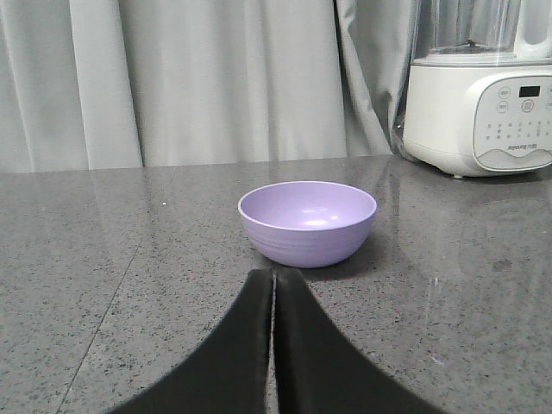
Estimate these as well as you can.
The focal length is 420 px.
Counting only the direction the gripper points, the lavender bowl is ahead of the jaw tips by 8.4 inches.
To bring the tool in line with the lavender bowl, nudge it right.
